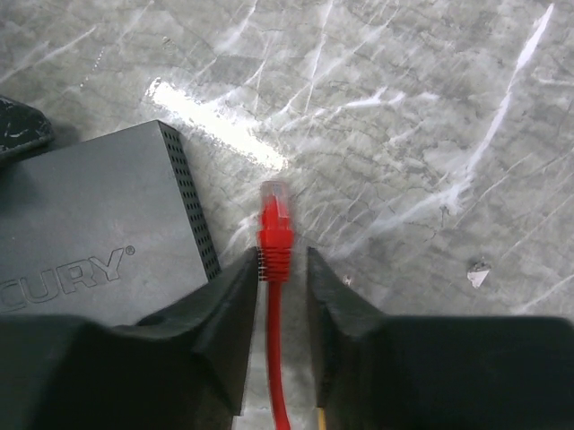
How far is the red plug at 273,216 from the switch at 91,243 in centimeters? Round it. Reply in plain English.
Around 7 cm, point to point.

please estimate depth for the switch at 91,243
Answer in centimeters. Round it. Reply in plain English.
Maybe 14 cm.

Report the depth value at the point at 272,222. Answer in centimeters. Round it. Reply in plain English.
About 15 cm.

